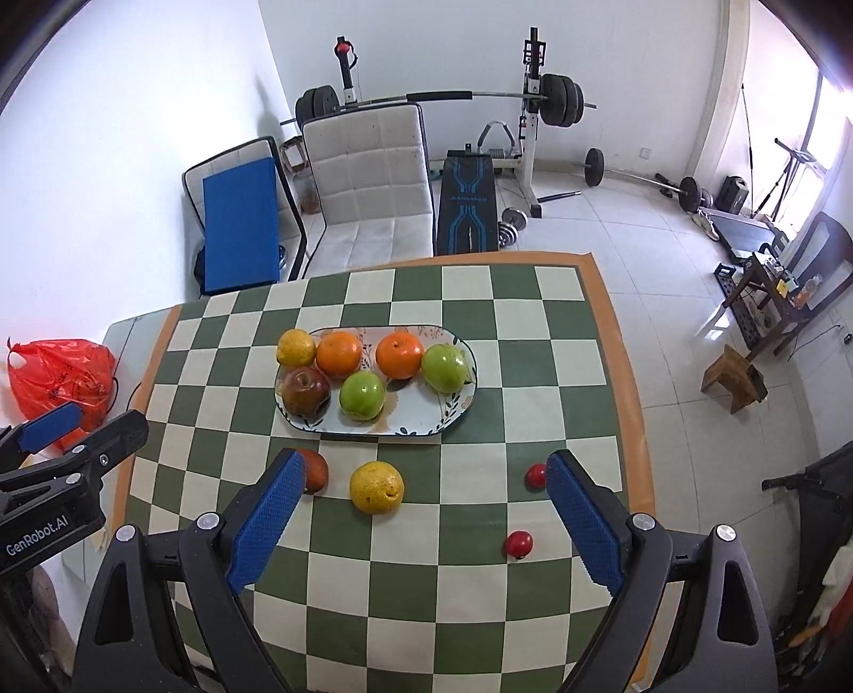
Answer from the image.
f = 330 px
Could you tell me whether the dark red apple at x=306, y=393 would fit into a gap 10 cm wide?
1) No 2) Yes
2) Yes
